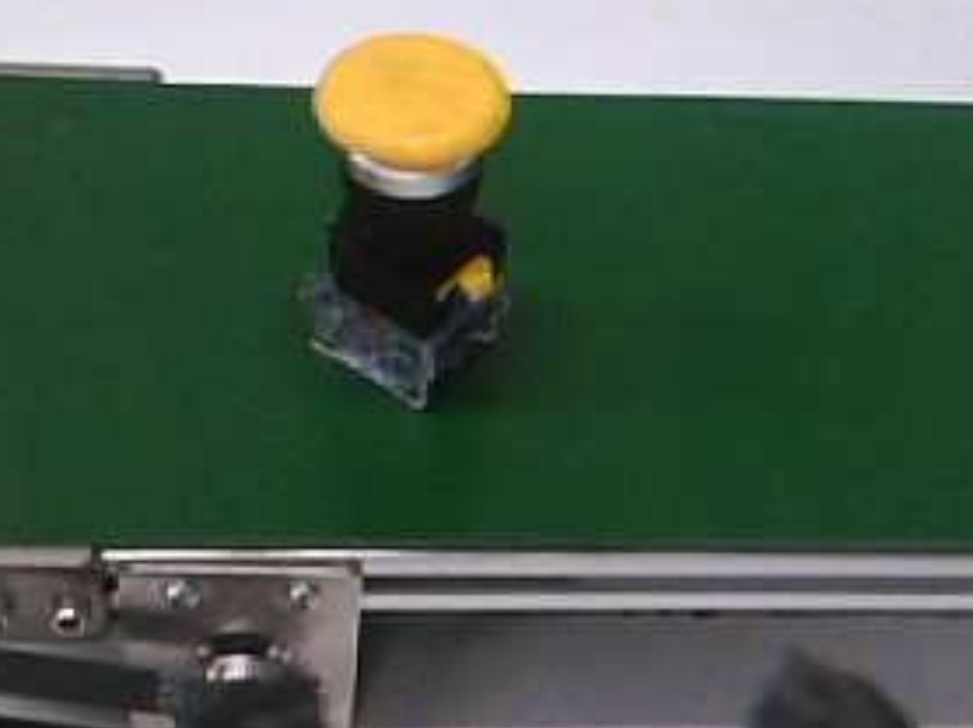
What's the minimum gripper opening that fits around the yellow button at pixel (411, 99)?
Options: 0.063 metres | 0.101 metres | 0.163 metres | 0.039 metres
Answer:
0.039 metres
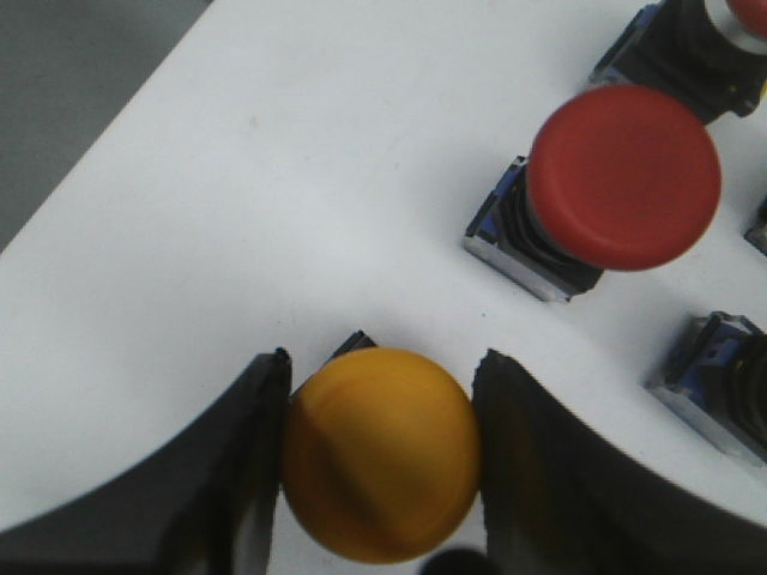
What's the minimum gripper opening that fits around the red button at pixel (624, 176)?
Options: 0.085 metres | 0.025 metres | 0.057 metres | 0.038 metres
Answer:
0.038 metres
